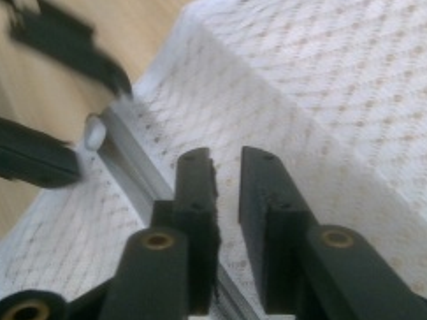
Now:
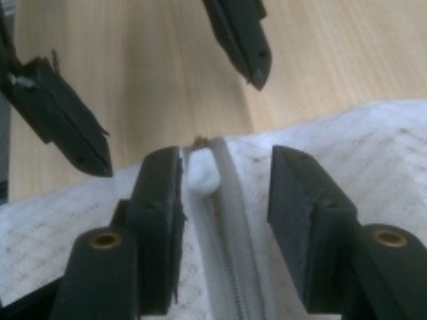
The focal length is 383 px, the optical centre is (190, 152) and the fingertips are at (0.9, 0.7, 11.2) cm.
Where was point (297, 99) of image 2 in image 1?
[143, 33]
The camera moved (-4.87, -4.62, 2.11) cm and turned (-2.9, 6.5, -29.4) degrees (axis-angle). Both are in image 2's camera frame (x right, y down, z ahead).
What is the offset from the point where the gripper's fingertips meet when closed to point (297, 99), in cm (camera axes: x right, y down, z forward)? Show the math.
Match in image 1: (143, 33)
Lens distortion: small
Corrected for the turn = (143, 33) rotated by (2.9, -6.5, 29.4) degrees = (171, -8)
Parallax in x = 171 - 297 = -126 px
Pixels from centre = 171 - 190 = -19 px
Depth = (focal length · move right - pixels from centre · move ahead) / parallax = (383 · (-4.87) - (-19) · 2.11) / (-126) = (-1865.21 - (-40.09)) / (-126) = -1825.12 / (-126) = 14.5 cm
Right of the camera = (x - centre x) · depth / focal length = (297 - 190) · 14.5 / 383 = 4.1 cm
Down from the camera = (y - centre y) · depth / focal length = (99 - 152) · 14.5 / 383 = -2.0 cm
From the fingertips = (right, down, depth) - fingertips = (4.1, -2.0, 14.5) - (0.9, 0.7, 11.2) = (3.2, -2.7, 3.3) cm
Between the fingers? no
